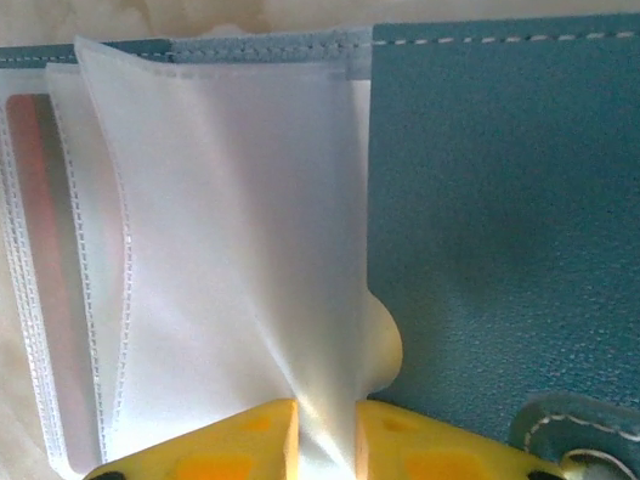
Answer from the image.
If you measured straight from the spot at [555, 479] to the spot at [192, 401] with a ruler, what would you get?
about 78 mm
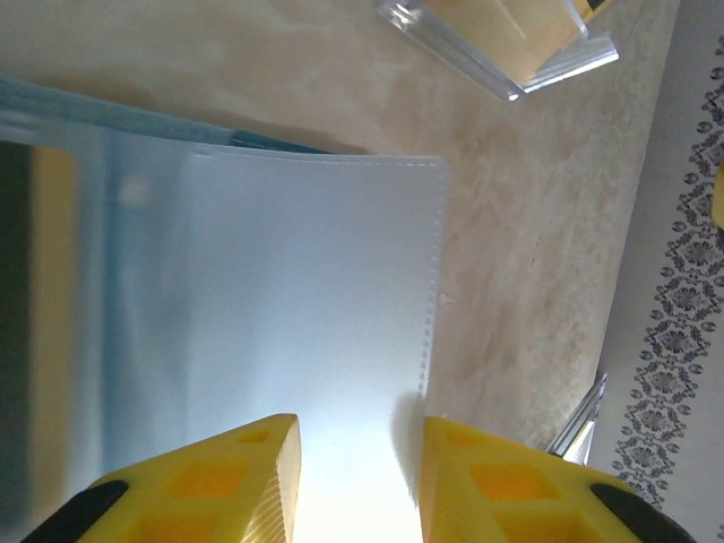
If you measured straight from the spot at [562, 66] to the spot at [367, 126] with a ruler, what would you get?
about 99 mm
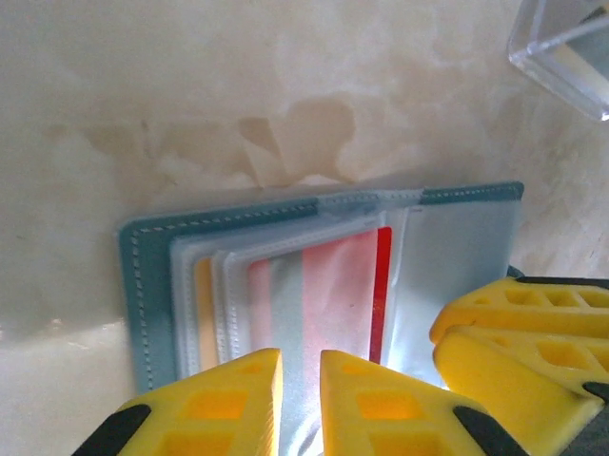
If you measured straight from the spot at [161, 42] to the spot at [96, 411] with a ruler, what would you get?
about 101 mm
